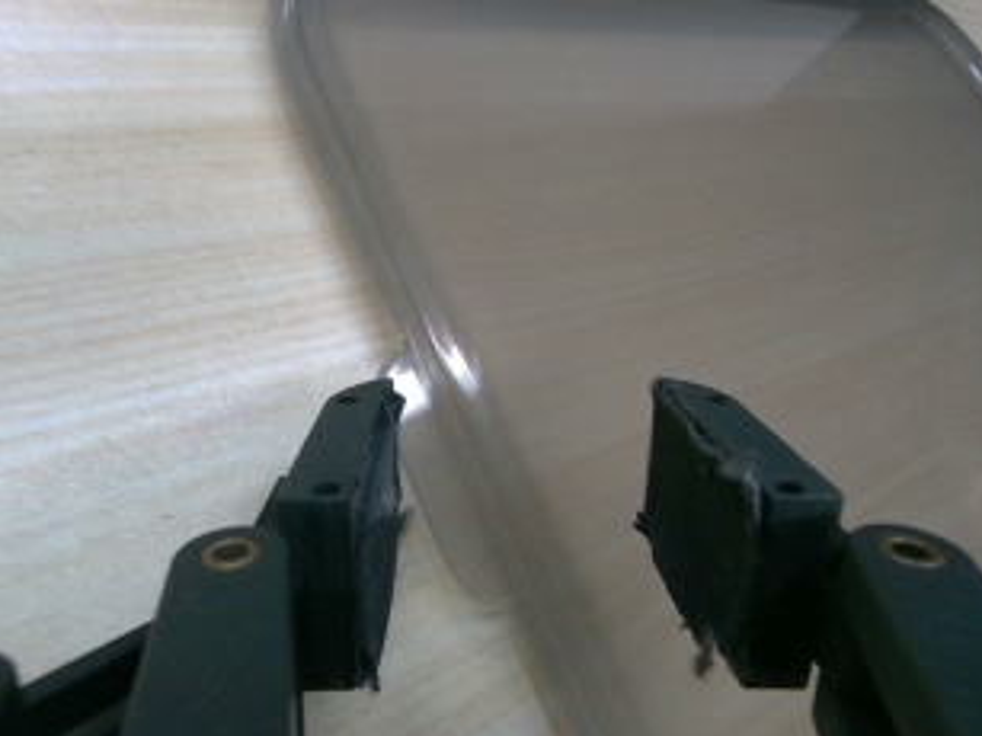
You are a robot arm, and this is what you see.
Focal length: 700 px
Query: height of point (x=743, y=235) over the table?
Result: It's 0.0 centimetres up.
